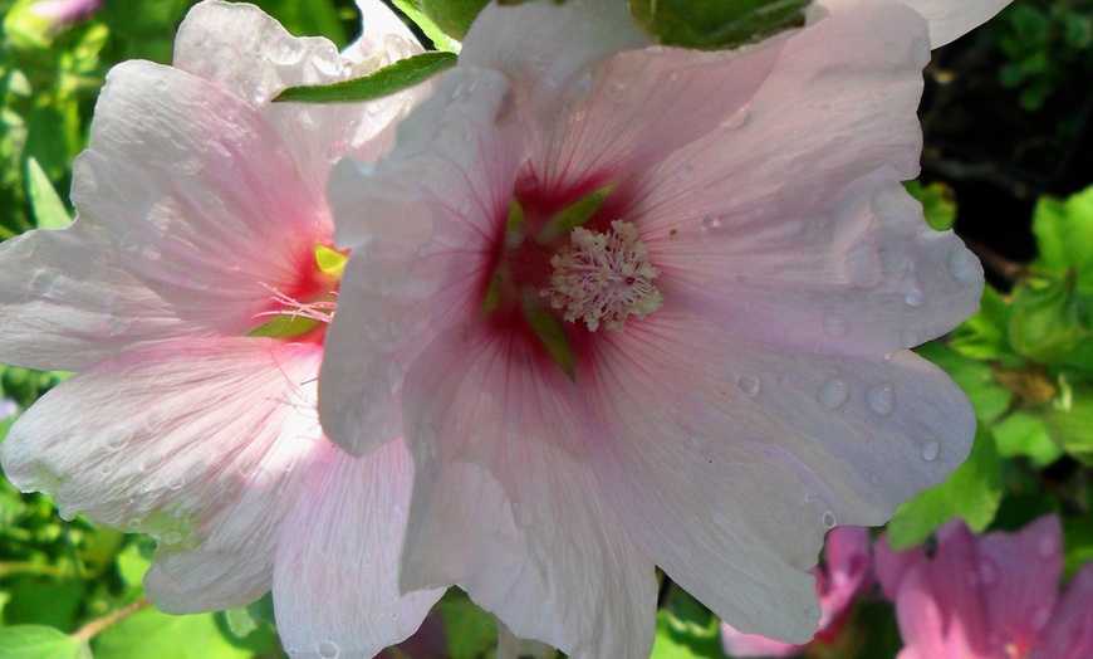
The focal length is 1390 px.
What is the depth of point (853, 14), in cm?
13.9
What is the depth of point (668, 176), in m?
0.155
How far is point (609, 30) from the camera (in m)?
0.131
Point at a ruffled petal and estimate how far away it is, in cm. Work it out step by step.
Pixel: (758, 457)
Opposite edges: (588, 449), (961, 460)
Size in pixels = sqrt((961 - 588)^2 + (460 - 449)^2) = 373 px
Real size: about 4.1 cm
Distance from the camera = focal length * real size / size in pixels = 1390 * 4.1 / 373 = 15.3 cm
